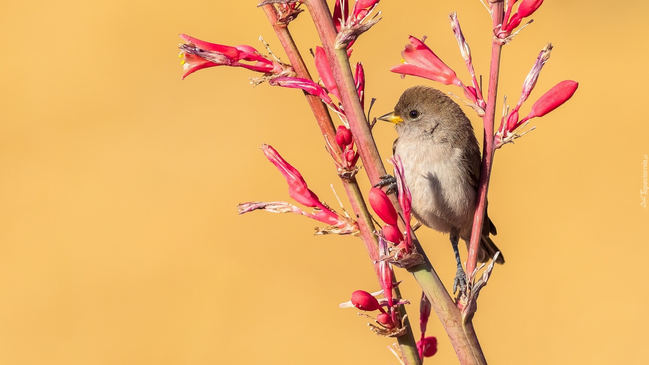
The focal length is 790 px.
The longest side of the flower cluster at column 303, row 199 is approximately 5 cm.
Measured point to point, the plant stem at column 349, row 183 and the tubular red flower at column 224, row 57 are 6 cm apart.
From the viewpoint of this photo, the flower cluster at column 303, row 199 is 29 cm away.
